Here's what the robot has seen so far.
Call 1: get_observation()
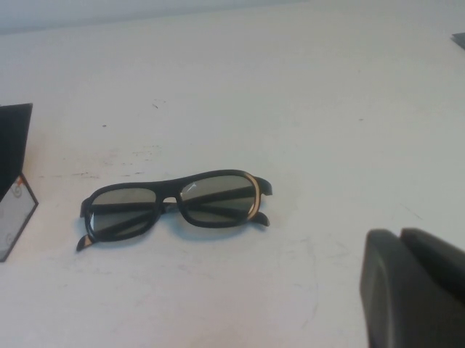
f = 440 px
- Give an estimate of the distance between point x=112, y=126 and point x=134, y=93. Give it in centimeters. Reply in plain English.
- Taking depth into account, point x=112, y=126 and point x=134, y=93 are 8.0 centimetres apart.
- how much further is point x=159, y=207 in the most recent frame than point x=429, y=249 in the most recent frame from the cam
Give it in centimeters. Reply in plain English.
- Compared with point x=429, y=249 in the most recent frame, point x=159, y=207 in the most recent frame is farther from the lens by 25.8 centimetres.
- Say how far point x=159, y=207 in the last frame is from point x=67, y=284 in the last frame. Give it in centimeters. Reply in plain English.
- distance from point x=159, y=207 in the last frame to point x=67, y=284 in the last frame is roughly 9.0 centimetres
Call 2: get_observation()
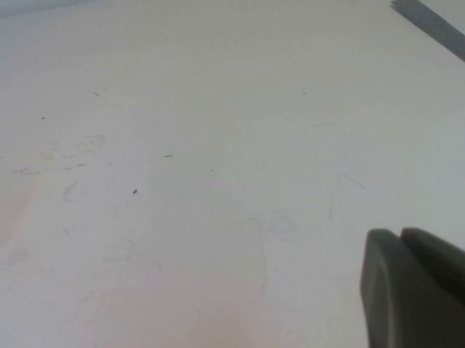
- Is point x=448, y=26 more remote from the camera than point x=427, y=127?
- yes
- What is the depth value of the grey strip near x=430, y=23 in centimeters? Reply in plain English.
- Measured from the camera, the grey strip near x=430, y=23 is 53.1 centimetres away.
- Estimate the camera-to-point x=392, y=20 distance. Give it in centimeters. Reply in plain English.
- The estimated depth of point x=392, y=20 from the camera is 54.7 centimetres.
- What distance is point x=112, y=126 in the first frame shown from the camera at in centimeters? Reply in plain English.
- The distance from the camera to point x=112, y=126 in the first frame shown is 51.1 centimetres.
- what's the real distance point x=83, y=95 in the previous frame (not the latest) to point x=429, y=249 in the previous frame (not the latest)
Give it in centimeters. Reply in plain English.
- From point x=83, y=95 in the previous frame (not the latest) to point x=429, y=249 in the previous frame (not the latest) it is 55.6 centimetres.
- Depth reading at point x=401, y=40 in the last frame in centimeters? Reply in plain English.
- Point x=401, y=40 in the last frame has a depth from the camera of 50.8 centimetres.
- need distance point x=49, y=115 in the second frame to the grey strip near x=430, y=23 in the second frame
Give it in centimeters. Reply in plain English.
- Point x=49, y=115 in the second frame and the grey strip near x=430, y=23 in the second frame sit about 45.6 centimetres from each other.
